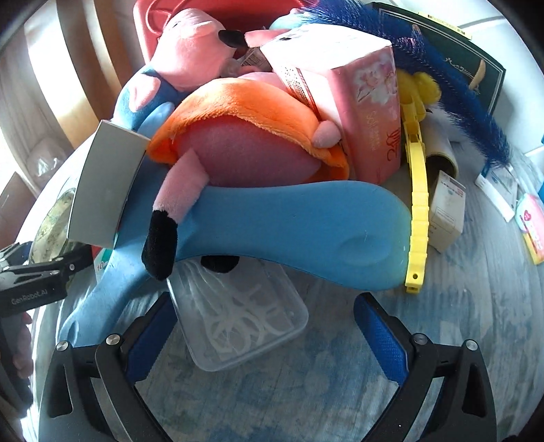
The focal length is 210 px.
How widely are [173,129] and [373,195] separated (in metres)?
0.11

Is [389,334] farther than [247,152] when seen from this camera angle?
No

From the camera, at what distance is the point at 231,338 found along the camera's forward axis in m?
0.10

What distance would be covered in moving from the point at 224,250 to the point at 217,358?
6.6cm

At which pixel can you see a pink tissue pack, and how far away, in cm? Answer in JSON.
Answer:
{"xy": [357, 99], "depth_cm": 8.8}

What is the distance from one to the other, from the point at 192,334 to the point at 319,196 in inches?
4.20

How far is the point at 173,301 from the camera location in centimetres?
10.3

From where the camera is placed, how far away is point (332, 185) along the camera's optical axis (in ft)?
0.33

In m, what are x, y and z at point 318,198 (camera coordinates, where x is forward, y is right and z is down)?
(0.098, 0.022, -0.011)

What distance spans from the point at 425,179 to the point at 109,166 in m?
0.17

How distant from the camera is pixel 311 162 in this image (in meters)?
0.11

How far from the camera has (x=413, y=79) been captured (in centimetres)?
11.7

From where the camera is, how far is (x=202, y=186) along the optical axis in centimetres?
9.7

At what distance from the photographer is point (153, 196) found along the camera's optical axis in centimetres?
10.9

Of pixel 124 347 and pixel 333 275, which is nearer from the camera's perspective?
pixel 124 347

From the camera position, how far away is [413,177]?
93 millimetres

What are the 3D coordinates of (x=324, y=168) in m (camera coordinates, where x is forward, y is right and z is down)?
(0.114, 0.029, -0.030)

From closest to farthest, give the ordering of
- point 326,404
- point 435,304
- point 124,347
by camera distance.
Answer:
point 124,347, point 326,404, point 435,304

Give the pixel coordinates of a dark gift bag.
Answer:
(478, 62)
